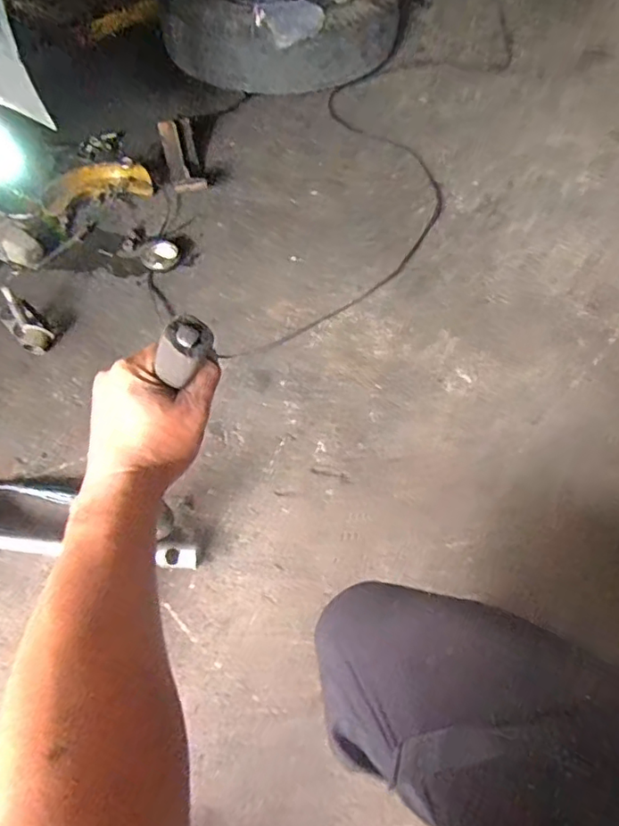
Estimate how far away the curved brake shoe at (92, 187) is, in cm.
140.8
